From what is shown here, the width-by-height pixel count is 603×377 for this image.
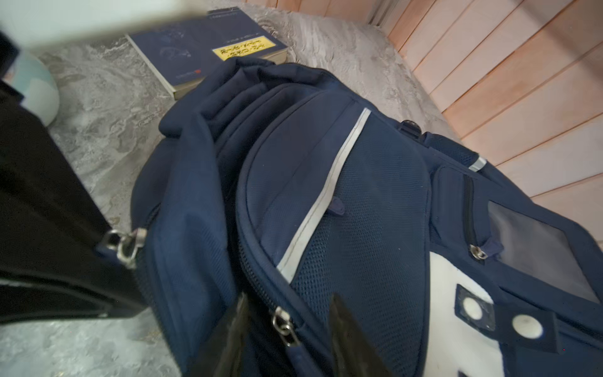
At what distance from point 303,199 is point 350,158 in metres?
0.076

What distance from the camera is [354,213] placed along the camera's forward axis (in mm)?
154

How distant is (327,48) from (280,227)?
401 mm

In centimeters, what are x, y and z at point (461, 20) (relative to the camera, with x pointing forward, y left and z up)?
(40.0, -33.3, 29.2)

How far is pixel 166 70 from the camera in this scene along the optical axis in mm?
250

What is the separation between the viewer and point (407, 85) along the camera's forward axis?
0.424m

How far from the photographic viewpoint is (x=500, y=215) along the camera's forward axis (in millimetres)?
236

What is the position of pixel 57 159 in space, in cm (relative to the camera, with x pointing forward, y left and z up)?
(7.2, 7.9, 0.8)

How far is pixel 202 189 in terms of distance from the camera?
0.302 ft

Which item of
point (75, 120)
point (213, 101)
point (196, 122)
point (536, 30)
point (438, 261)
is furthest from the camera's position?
point (536, 30)

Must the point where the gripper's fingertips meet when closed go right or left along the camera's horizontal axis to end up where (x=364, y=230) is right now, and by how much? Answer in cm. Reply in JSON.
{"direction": "right", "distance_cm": 5.7}

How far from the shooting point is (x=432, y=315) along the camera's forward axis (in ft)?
0.489

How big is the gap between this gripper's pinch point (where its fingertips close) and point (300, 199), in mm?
54

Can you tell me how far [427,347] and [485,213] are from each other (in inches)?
7.09

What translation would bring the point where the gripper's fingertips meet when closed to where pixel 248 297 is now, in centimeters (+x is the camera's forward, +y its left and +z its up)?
(0.5, 1.7, 0.1)

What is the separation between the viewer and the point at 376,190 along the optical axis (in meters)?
0.181

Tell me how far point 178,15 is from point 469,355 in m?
0.486

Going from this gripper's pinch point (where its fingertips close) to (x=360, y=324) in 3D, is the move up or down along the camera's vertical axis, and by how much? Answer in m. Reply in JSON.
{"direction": "down", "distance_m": 0.020}

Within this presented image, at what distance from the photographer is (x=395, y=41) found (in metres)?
0.521

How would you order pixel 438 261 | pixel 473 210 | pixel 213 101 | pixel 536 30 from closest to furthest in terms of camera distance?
pixel 213 101 → pixel 438 261 → pixel 473 210 → pixel 536 30

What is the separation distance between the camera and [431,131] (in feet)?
1.221

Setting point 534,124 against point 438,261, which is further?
point 534,124

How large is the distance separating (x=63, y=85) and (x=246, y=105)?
0.712 ft

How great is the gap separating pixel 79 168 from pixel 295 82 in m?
0.209

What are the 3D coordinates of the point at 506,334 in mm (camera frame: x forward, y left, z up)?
(151, -158, -101)

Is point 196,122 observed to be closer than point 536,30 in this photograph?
Yes
